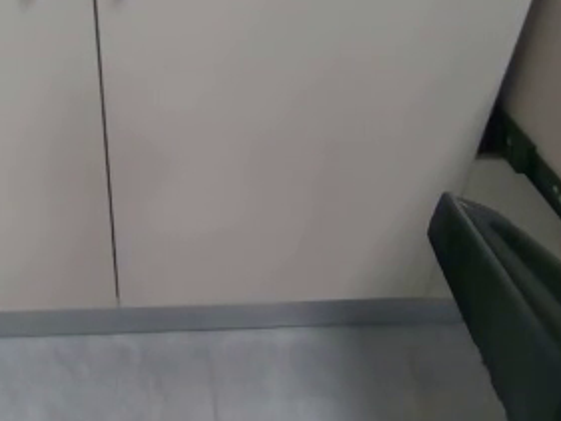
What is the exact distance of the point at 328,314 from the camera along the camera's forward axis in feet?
3.301

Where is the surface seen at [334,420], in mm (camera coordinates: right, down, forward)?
(69, 283, 897)

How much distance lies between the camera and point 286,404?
0.907m

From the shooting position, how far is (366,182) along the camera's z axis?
2.592 feet

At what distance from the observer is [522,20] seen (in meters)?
0.699

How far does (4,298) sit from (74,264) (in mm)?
108

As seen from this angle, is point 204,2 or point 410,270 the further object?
point 410,270

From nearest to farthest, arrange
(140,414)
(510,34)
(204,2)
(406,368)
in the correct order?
1. (204,2)
2. (510,34)
3. (140,414)
4. (406,368)

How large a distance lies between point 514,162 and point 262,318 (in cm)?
41.6

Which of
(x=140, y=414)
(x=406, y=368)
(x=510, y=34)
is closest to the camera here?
(x=510, y=34)

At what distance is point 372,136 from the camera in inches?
29.55

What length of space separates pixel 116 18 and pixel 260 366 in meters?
0.546

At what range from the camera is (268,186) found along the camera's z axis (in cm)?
76.8

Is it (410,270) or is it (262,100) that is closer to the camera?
(262,100)

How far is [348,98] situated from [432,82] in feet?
0.279

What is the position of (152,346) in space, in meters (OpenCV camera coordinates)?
(-0.189, 0.202, 0.948)

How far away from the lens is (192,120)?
2.272 ft

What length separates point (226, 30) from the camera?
0.638 metres

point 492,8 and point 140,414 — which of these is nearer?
point 492,8

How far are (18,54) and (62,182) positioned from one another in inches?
6.16

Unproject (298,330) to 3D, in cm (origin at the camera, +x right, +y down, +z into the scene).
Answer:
(2.3, 18.2, 100.8)

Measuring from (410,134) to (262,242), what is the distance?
0.688ft

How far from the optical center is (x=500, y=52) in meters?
0.718
